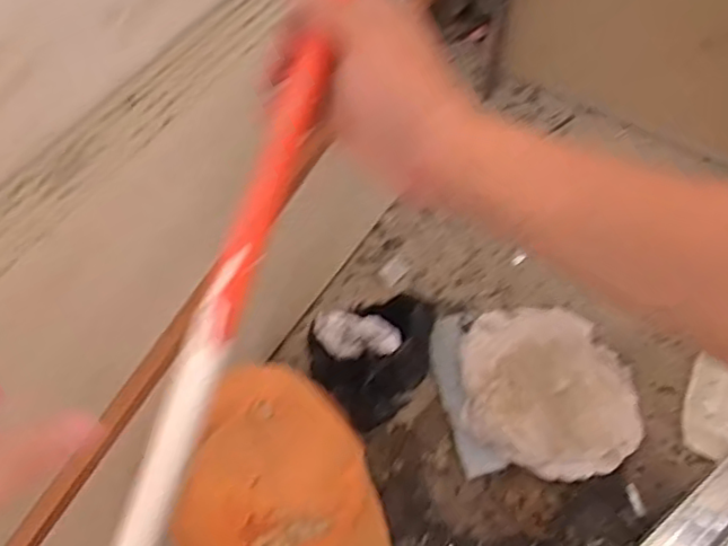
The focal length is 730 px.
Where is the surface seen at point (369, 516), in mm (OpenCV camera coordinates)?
(5, 209, 627)

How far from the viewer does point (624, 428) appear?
2.312 feet

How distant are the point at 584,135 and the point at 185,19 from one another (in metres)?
0.514

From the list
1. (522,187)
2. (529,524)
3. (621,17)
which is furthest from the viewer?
(621,17)

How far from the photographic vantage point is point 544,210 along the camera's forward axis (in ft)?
1.048

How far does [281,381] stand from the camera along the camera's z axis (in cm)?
60.3

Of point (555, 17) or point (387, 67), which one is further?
point (555, 17)

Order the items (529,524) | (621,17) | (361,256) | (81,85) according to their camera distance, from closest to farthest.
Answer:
(81,85), (529,524), (361,256), (621,17)

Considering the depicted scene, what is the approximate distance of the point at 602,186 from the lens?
0.995ft

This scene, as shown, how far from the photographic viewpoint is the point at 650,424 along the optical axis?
27.90 inches

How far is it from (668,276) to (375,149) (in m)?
0.142

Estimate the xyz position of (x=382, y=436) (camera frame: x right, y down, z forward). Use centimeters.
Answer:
(1.7, 15.3, 68.6)

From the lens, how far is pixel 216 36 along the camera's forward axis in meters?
0.620

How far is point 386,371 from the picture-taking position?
24.71 inches

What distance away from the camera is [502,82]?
96.1 centimetres

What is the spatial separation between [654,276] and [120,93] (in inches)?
17.72

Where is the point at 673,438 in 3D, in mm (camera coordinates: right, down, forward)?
(291, 156, 694)

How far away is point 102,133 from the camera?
568mm

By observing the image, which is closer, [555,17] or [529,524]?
[529,524]

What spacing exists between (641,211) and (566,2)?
0.780 metres

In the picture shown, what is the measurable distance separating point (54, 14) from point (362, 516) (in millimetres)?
460

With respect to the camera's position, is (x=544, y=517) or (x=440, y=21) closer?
(x=544, y=517)

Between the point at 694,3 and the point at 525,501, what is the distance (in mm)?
609
